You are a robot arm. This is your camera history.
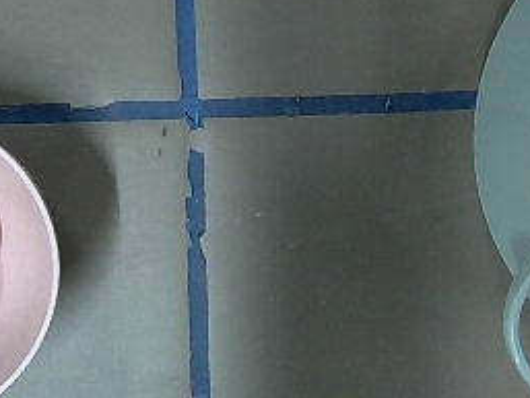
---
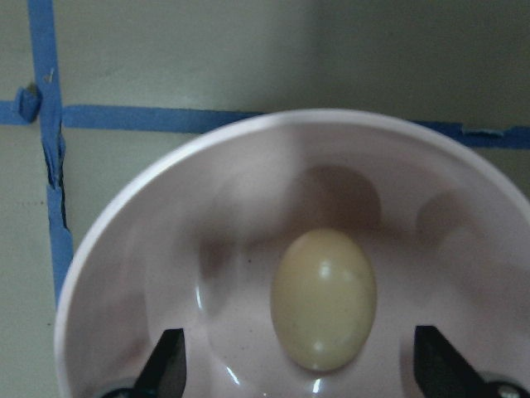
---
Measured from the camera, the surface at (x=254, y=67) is 15.6 cm away.
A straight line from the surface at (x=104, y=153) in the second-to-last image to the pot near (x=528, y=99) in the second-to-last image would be 22.0 cm long.
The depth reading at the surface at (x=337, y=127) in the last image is 11.1 cm.
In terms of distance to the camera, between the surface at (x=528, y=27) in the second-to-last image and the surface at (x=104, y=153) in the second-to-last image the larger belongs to the surface at (x=104, y=153) in the second-to-last image.
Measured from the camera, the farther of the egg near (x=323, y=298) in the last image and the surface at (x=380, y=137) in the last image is the egg near (x=323, y=298) in the last image.
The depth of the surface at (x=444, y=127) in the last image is 16.5 cm.
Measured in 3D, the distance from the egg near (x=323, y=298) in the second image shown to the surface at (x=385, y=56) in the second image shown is 10.1 cm.
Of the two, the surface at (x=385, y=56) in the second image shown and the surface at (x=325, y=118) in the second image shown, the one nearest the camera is the surface at (x=325, y=118) in the second image shown.
